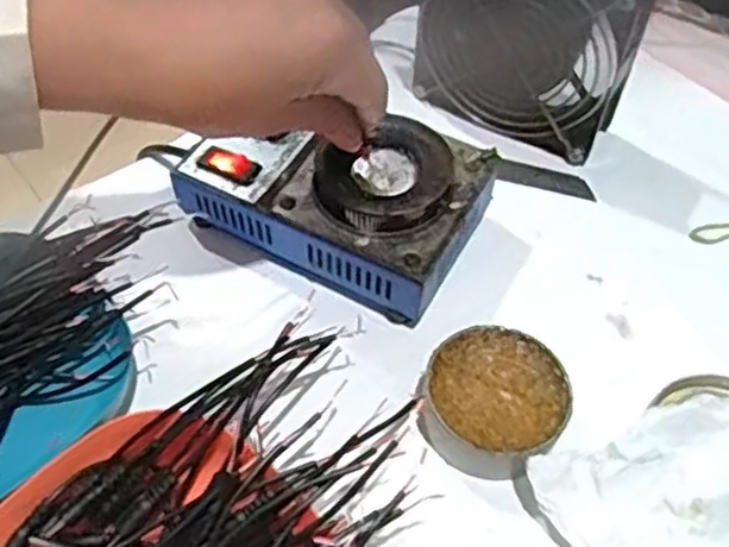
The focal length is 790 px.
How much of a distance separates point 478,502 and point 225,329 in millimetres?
148

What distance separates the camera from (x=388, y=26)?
0.55 m

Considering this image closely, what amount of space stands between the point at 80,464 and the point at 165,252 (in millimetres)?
125

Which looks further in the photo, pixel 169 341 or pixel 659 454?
pixel 169 341

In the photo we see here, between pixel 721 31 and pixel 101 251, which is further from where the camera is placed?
pixel 721 31

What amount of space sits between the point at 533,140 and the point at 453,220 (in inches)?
4.41

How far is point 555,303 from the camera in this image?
420 millimetres

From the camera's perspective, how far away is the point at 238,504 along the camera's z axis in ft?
1.05

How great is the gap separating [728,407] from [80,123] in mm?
861

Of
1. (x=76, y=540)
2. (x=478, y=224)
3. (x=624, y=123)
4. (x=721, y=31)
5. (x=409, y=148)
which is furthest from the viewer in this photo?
(x=721, y=31)

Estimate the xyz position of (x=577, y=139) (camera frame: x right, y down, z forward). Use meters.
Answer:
(0.124, -0.078, 0.467)

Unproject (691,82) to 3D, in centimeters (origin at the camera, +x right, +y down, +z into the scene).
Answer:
(21.0, -12.3, 51.8)

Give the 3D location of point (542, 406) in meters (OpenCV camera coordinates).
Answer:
(0.079, 0.059, 0.359)

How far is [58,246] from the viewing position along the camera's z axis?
385 millimetres

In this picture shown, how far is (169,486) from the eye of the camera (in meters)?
0.33

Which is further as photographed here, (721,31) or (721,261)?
(721,31)

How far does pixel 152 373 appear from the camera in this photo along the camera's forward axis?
15.34 inches

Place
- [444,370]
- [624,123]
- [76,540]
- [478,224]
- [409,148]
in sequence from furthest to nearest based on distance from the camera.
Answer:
[624,123] → [478,224] → [409,148] → [444,370] → [76,540]

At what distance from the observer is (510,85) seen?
45.9 centimetres

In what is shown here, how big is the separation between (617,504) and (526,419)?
0.05 meters

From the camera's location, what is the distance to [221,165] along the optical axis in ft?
1.36

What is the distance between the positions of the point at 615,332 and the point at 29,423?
0.955 ft

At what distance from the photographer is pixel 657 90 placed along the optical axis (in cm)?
50.8
